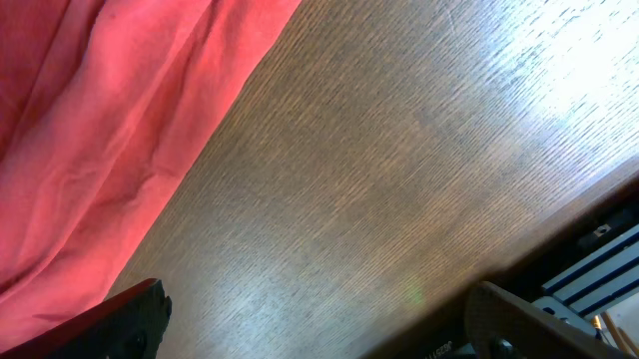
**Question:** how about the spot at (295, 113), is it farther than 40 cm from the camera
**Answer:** No

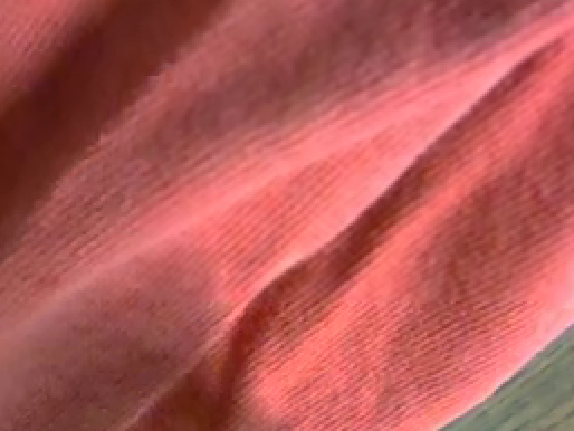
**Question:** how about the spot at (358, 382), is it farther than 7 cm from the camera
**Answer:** Yes

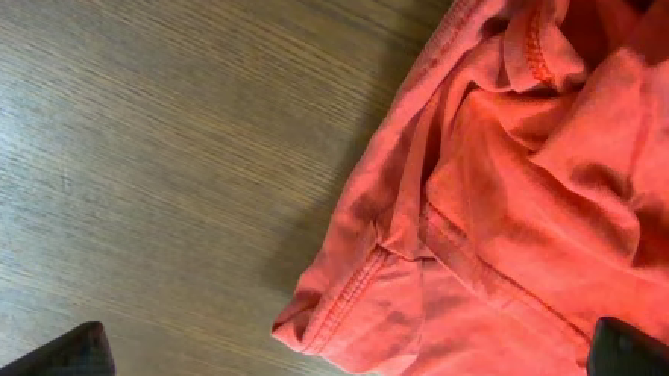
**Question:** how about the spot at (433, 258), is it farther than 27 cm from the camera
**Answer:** No

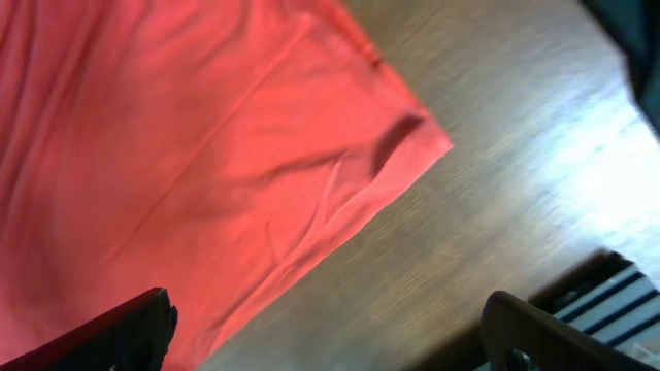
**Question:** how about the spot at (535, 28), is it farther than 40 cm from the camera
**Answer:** No

